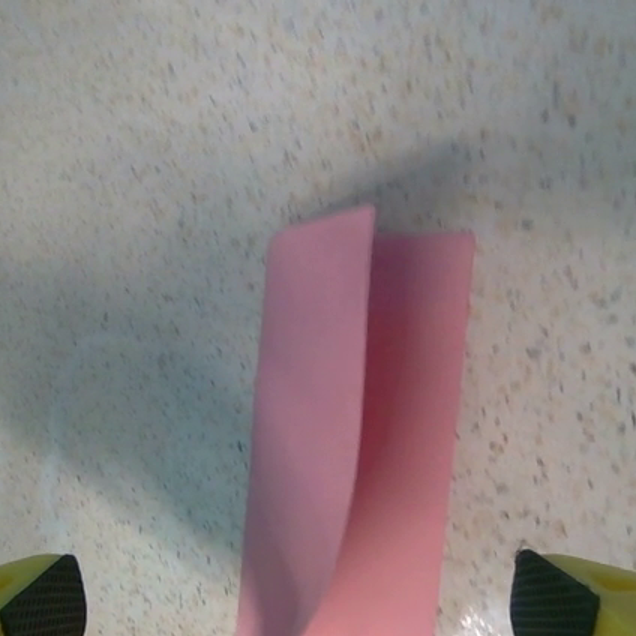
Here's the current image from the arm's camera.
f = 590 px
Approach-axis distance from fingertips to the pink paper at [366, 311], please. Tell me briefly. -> That'd be 13.3 cm.
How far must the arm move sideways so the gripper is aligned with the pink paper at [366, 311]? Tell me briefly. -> 2.6 cm to the right or so.
